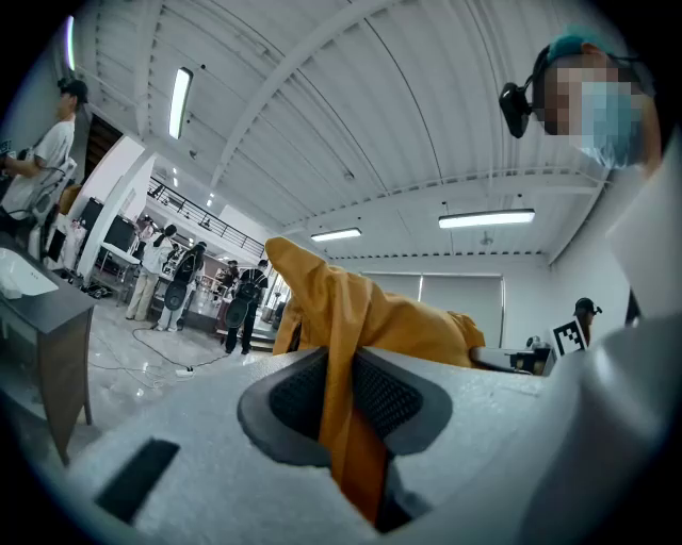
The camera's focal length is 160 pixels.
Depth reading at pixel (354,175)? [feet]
6.5 feet

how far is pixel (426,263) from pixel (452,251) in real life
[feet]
2.1 feet

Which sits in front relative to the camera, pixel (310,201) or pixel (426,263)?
pixel (310,201)

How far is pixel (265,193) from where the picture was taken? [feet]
9.2 feet

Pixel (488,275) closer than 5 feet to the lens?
no

